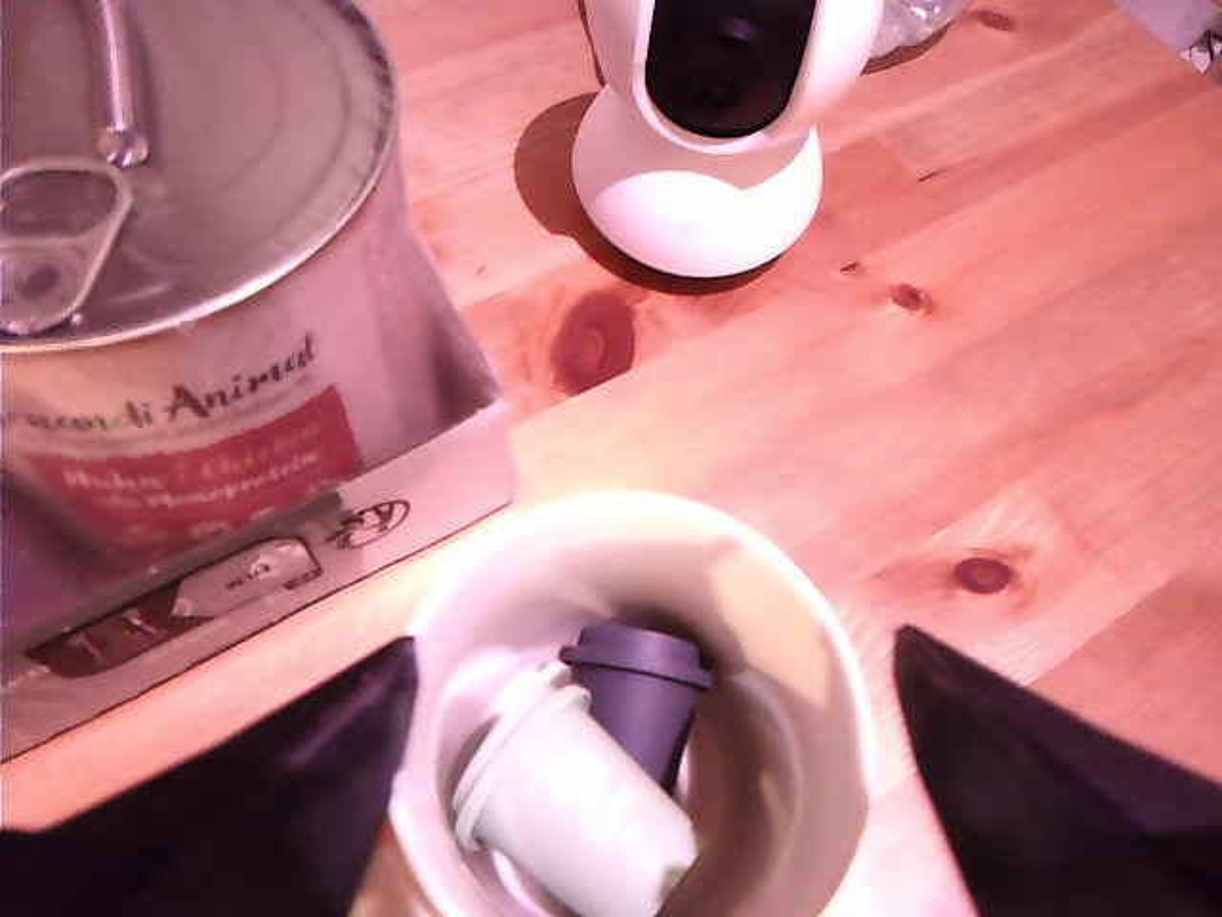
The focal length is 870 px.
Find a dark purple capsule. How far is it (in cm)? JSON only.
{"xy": [642, 690], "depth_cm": 17.7}
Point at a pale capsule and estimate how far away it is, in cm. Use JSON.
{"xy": [575, 812], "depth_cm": 15.2}
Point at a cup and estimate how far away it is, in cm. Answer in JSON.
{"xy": [631, 512], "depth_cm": 16.9}
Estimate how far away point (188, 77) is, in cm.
14.7
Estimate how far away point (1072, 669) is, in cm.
23.3
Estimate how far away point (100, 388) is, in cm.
13.2
